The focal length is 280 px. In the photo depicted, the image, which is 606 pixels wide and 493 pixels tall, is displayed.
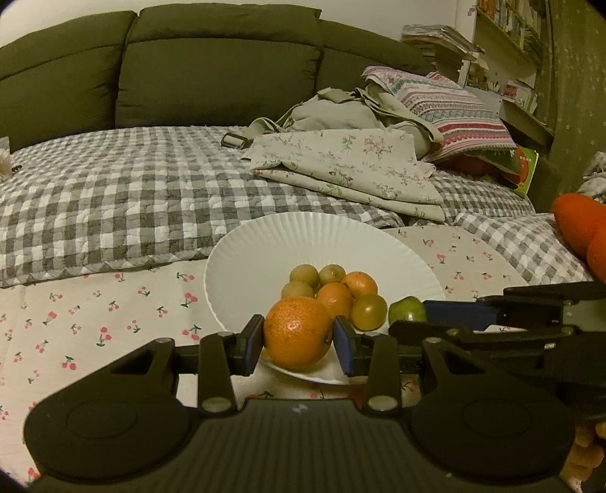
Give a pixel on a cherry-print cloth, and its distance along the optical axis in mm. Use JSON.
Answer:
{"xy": [94, 314], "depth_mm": 201}

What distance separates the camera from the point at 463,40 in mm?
740

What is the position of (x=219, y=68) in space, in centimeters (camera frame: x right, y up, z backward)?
(-21.2, 49.4, -60.9)

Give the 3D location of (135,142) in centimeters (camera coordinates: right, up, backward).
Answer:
(-33.3, 22.8, -46.7)

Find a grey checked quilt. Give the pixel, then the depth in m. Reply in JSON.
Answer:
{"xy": [113, 189], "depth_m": 0.265}

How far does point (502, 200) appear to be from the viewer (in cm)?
52.9

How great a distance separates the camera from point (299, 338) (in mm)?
132

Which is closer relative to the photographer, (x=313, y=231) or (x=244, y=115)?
(x=313, y=231)

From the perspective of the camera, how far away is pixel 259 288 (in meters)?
0.245

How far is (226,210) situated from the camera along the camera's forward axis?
0.986 feet

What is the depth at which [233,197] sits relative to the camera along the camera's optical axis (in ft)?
1.027

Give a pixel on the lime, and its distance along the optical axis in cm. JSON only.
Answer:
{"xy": [407, 310], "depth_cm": 17.2}

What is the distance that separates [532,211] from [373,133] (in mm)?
525

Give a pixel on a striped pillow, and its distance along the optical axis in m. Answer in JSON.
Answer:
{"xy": [447, 102], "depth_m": 0.525}

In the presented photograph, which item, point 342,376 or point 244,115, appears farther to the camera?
point 244,115

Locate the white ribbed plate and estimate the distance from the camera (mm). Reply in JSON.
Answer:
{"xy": [264, 250], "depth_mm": 278}

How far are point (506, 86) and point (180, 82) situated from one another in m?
2.031

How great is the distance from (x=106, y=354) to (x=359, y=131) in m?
0.519

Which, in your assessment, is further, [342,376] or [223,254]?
[223,254]

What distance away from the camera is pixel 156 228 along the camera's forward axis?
0.867 ft

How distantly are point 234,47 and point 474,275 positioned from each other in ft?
2.539

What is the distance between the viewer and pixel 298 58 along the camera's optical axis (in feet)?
2.173
